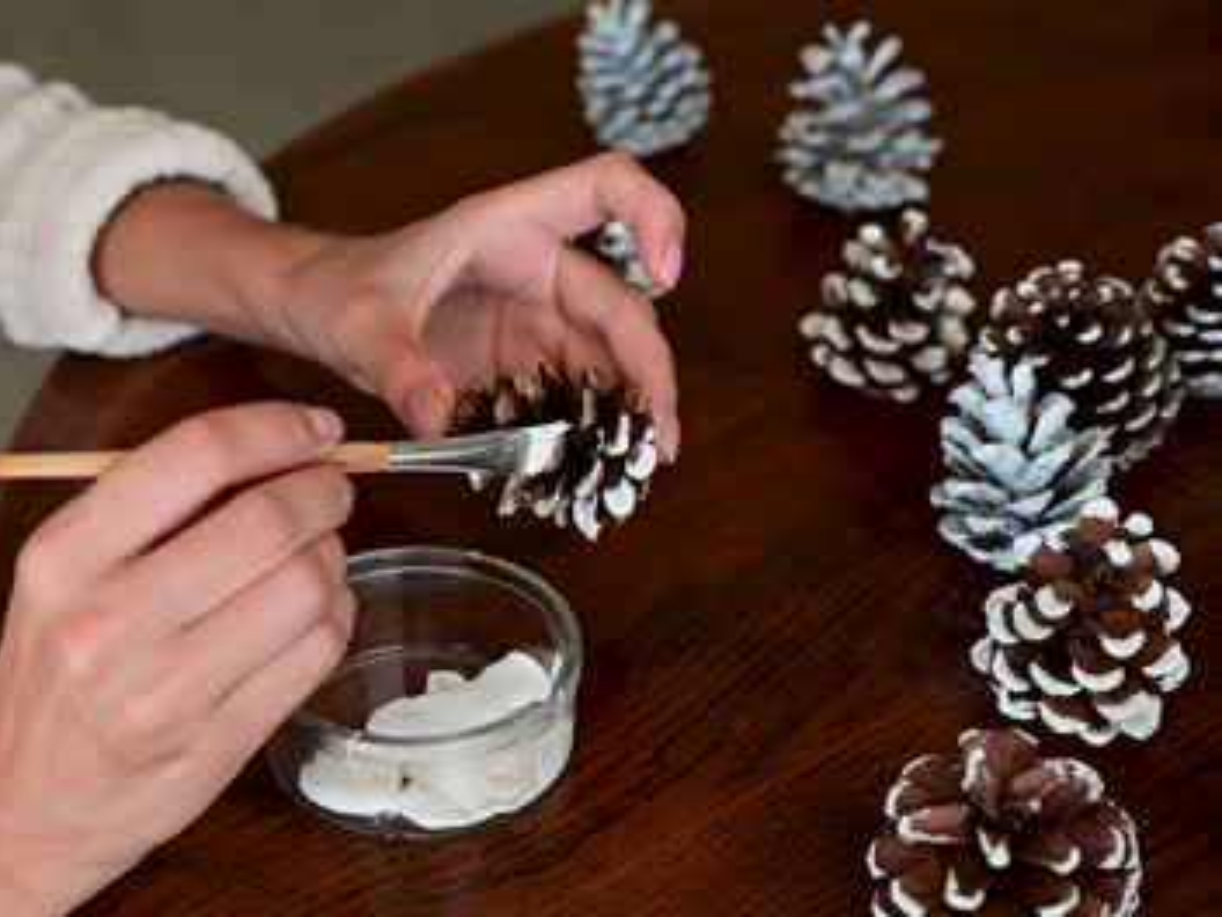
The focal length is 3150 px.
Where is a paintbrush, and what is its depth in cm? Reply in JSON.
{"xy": [348, 456], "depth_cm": 78.3}
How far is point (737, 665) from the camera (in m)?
0.830
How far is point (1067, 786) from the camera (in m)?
0.745
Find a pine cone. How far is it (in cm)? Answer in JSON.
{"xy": [1088, 630], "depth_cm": 79.2}
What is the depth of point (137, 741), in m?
0.741
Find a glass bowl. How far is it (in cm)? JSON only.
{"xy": [473, 686], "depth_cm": 82.6}
